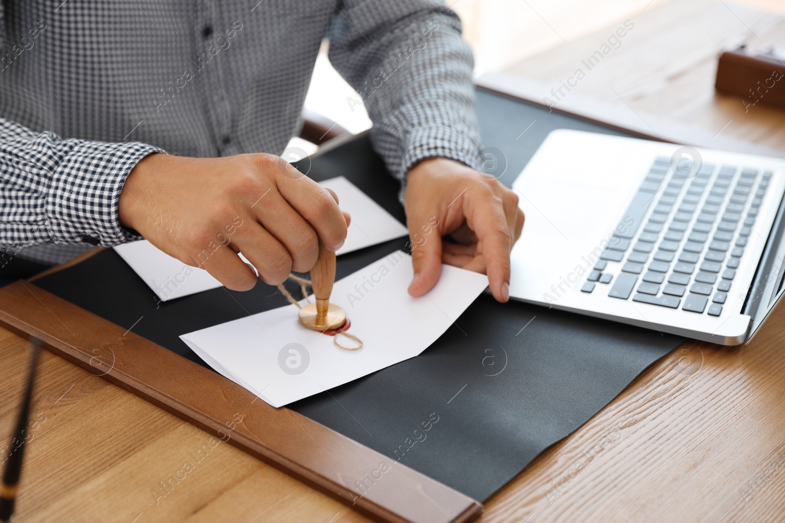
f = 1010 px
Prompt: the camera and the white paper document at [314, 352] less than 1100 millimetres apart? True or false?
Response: True

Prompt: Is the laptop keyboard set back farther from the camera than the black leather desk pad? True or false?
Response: True

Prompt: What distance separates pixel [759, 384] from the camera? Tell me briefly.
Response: Looks like 714 millimetres.

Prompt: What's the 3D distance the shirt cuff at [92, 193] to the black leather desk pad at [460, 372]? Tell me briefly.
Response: Estimated: 300 millimetres.

